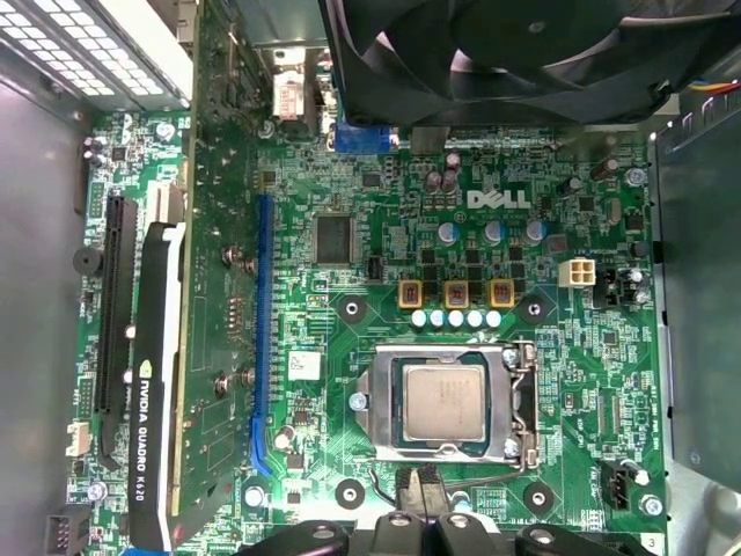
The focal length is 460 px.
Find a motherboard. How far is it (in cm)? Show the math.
Position in the image: (391, 309)
Endpoints: (82, 279), (653, 278)
Span in pixels = √((653 − 82)² + (279 − 278)²) = 571 px
Real span ≈ 24.2 cm
Distance from the camera = focal length × real span ÷ span in pixels = 460 × 24.2 ÷ 571 = 19.5 cm
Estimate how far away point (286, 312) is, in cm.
19.3
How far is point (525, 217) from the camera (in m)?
0.193
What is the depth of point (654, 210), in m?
0.198
